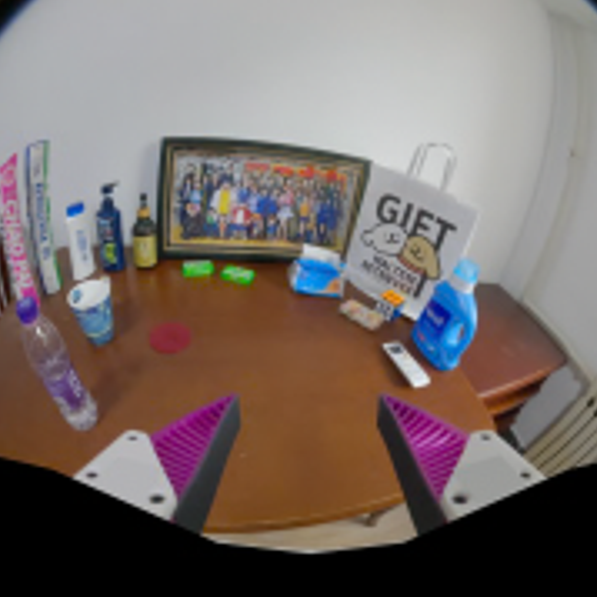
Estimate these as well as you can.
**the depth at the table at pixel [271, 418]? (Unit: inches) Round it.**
Maybe 17 in.

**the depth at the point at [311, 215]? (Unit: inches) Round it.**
Maybe 33 in.

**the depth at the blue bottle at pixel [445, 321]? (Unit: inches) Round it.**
Maybe 22 in.

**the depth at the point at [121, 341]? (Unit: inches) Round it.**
Maybe 20 in.

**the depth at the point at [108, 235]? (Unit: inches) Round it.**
Maybe 24 in.

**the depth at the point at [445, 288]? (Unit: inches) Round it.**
Maybe 22 in.

